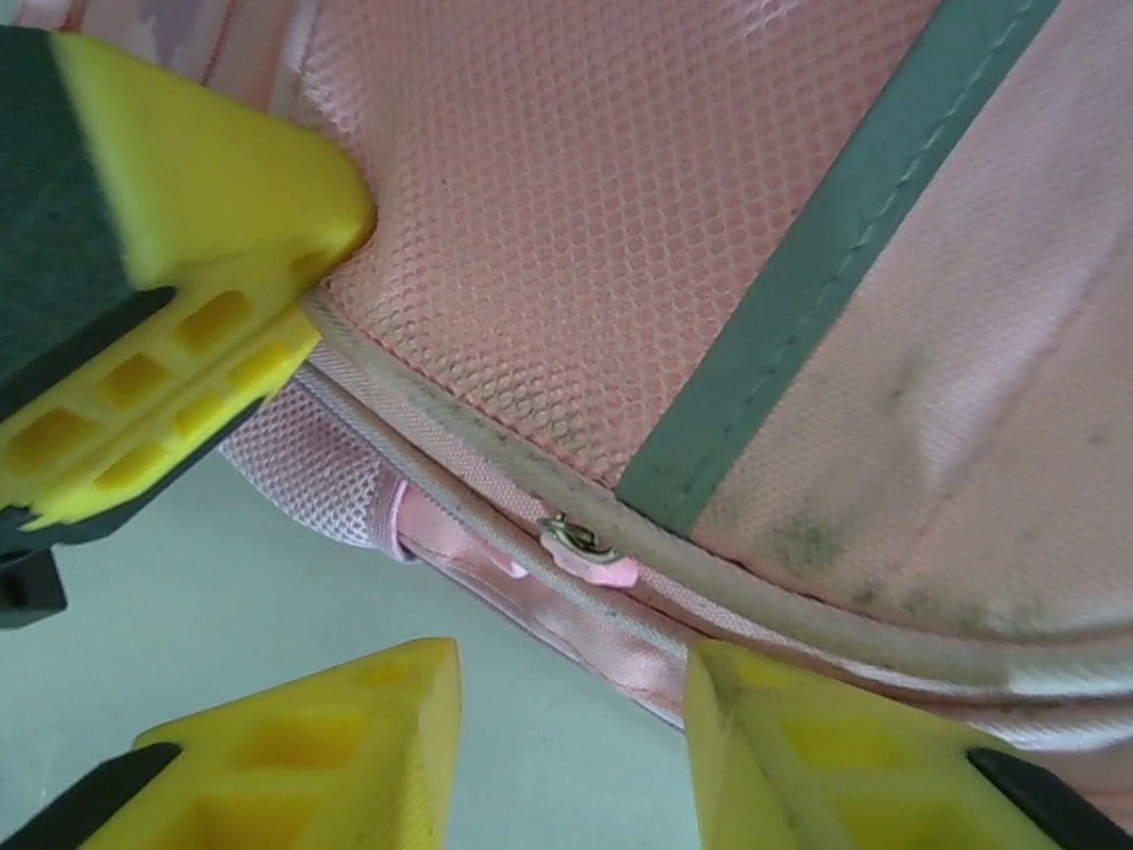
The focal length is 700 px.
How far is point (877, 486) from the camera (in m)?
0.088
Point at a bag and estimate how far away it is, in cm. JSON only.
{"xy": [852, 464], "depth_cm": 8.8}
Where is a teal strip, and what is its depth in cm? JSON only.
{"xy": [974, 39], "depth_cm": 7.7}
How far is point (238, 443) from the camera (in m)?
0.209
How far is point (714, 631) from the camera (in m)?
0.115
